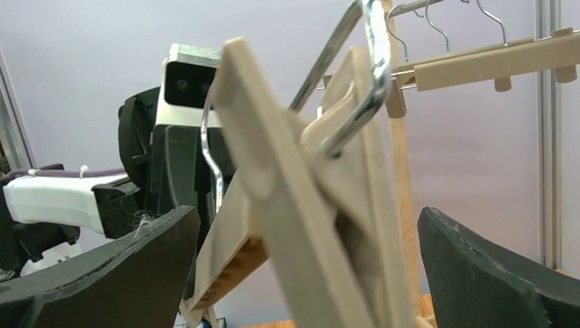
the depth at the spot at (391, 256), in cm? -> I'd say 6.5 cm.
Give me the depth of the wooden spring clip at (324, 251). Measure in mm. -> About 64 mm.
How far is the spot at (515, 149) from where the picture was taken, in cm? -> Looks like 79.3 cm.
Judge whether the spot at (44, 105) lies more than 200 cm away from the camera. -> No.
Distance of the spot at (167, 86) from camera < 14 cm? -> No.
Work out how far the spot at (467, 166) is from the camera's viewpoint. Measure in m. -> It's about 0.801 m away.
